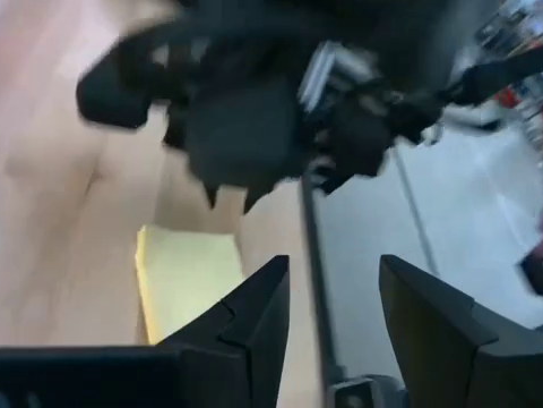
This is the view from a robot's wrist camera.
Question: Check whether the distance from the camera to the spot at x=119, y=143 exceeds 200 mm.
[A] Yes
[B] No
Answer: A

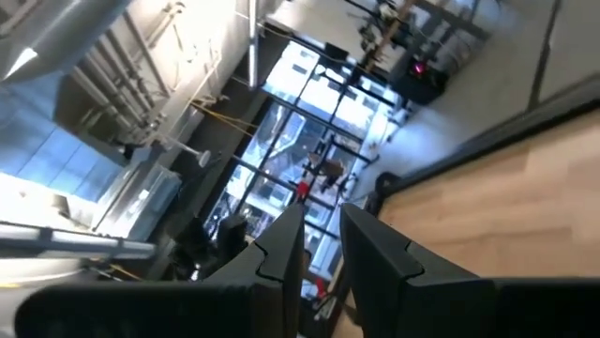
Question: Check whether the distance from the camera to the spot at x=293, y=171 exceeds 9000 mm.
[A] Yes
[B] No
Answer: B

